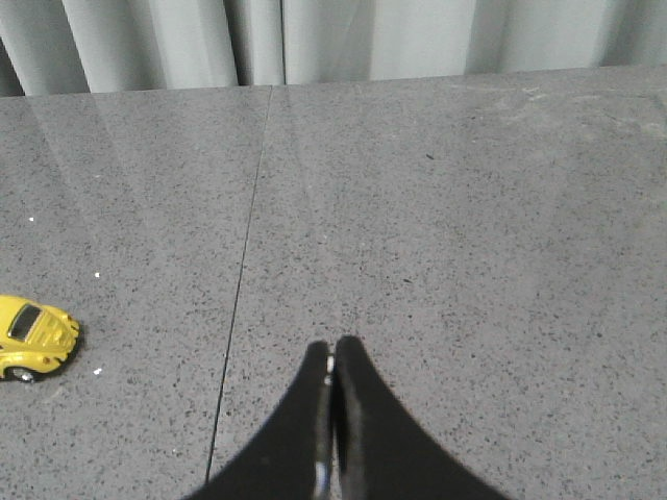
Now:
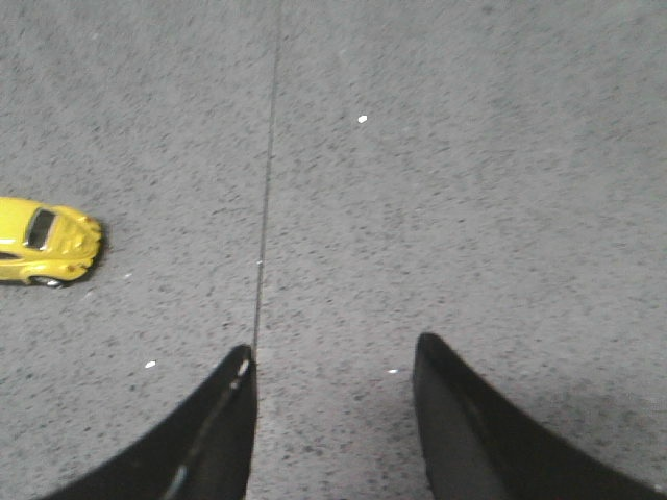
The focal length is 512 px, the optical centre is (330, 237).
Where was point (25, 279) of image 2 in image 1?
[2, 372]
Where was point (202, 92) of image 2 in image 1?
[186, 217]
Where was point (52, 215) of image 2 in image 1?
[38, 310]
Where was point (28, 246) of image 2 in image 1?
[11, 337]
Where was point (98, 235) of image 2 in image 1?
[76, 333]
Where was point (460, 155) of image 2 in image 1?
[408, 264]
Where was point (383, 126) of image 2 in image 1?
[342, 242]
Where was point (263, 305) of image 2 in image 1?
[225, 393]
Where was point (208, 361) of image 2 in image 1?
[169, 446]
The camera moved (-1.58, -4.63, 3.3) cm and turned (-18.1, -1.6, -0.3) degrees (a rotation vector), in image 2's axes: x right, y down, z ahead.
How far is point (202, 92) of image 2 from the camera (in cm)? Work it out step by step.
In image 1: (186, 217)
Lens distortion: small
With the camera's turn undone = (186, 217) rotated by (18.1, 1.6, 0.3) degrees = (193, 47)
Parallax in y = 47 − 92 = -45 px
Pixels from centre = 47 − 237 = -190 px
Depth = (focal length × move down − pixels from centre × move ahead) ÷ parallax = (512 × (-4.63) − (-190) × 3.3) ÷ (-45) = (-2370.56 − (-627)) ÷ (-45) = -1743.56 ÷ (-45) = 38.7 cm
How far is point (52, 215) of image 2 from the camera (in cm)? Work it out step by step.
In image 1: (38, 310)
Lens distortion: small
With the camera's turn undone = (38, 310) rotated by (18.1, 1.6, 0.3) degrees = (55, 145)
Parallax in y = 145 − 215 = -70 px
Pixels from centre = 145 − 237 = -92 px
Depth = (focal length × move down − pixels from centre × move ahead) ÷ parallax = (512 × (-4.63) − (-92) × 3.3) ÷ (-70) = (-2370.56 − (-303.6)) ÷ (-70) = -2066.96 ÷ (-70) = 29.5 cm
